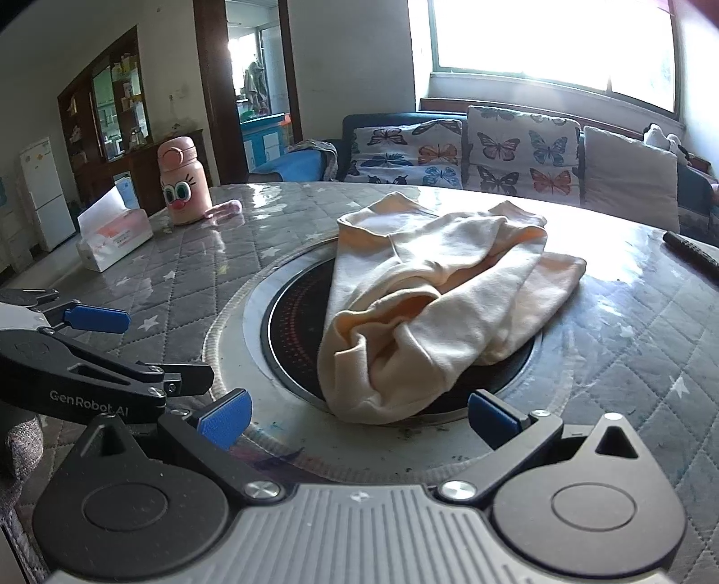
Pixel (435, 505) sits 1.9 inches from the camera.
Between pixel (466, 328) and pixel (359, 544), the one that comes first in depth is pixel (359, 544).
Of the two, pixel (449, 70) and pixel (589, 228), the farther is pixel (449, 70).
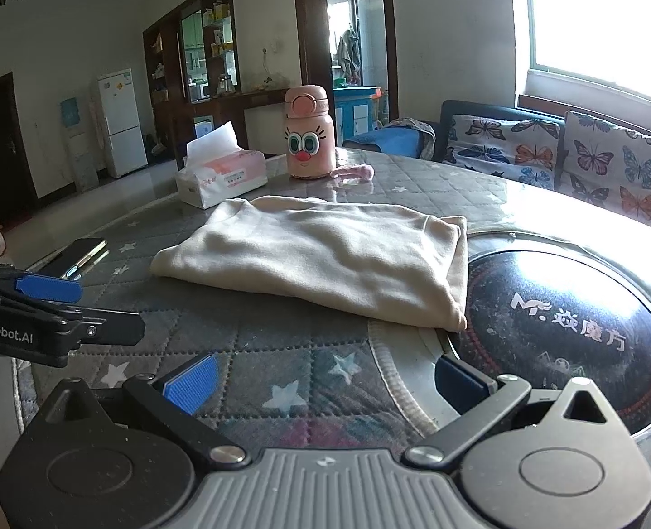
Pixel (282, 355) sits 8.6 inches from the camera.
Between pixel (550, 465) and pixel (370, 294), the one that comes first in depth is pixel (550, 465).
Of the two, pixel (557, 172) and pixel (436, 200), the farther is pixel (557, 172).
